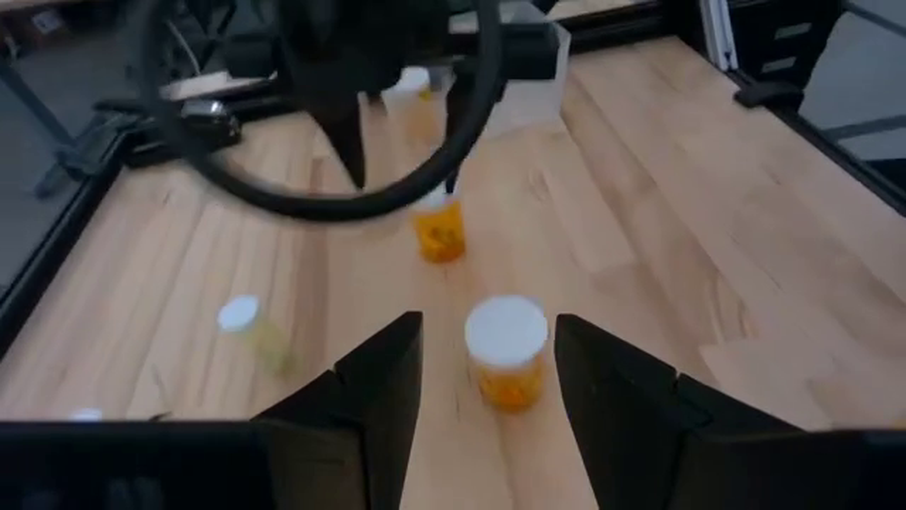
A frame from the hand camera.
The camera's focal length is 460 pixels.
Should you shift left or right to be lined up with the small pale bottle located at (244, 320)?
Should be left.
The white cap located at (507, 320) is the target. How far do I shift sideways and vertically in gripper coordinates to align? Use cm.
Move 1.8 cm right and 6.2 cm down.
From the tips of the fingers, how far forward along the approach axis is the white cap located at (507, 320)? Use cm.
About 12.8 cm, forward only.
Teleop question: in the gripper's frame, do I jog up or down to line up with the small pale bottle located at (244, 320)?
Move down.
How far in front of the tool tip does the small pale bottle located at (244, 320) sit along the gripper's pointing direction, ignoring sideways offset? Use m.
0.157 m forward.
